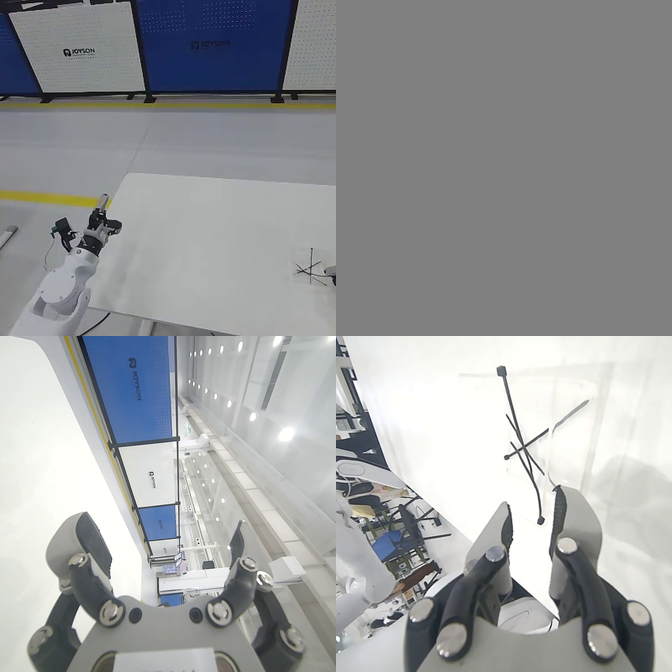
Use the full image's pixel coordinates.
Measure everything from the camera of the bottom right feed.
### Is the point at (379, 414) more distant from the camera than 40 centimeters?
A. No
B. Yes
B

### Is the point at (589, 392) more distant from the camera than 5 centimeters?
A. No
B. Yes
B

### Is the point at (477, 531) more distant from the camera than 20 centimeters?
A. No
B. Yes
B

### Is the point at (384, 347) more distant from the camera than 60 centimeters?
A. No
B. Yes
A

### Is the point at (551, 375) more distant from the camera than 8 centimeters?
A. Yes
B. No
A

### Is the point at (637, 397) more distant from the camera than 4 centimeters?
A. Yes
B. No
A

